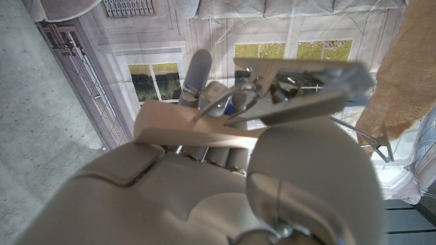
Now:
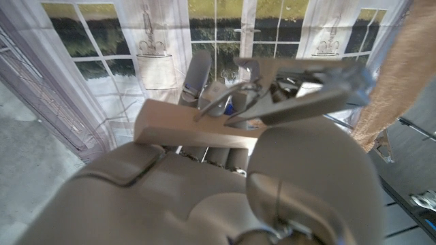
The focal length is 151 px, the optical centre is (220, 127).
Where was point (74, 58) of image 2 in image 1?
[141, 102]
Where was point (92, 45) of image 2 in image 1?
[155, 92]
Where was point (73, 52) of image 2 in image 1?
[141, 97]
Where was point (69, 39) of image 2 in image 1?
[140, 88]
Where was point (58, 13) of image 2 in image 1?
[137, 71]
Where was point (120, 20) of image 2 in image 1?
[179, 73]
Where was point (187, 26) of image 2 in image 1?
[233, 76]
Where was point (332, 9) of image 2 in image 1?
[377, 56]
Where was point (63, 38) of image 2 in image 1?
[136, 88]
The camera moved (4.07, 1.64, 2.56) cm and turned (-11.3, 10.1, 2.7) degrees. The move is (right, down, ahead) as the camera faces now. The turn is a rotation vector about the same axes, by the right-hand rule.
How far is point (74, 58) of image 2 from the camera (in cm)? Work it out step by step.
In image 1: (141, 102)
Lens distortion: small, but non-square pixels can throw off triangulation
Estimated depth ≈ 45.4 cm
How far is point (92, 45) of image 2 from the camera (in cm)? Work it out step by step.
In image 1: (155, 92)
Lens distortion: small, but non-square pixels can throw off triangulation
Estimated depth ≈ 43.9 cm
